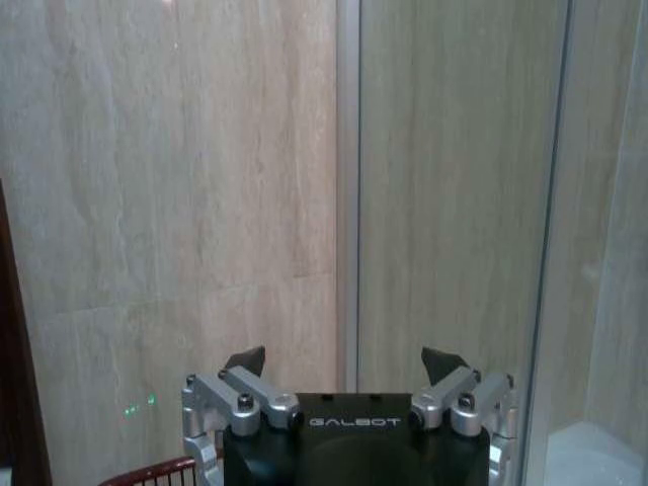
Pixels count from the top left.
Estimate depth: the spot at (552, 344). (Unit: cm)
~28.3 cm
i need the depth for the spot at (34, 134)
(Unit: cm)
~44.9 cm
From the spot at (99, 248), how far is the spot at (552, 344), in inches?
~22.9 in
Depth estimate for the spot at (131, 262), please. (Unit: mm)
~518 mm
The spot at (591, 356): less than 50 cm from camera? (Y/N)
Y
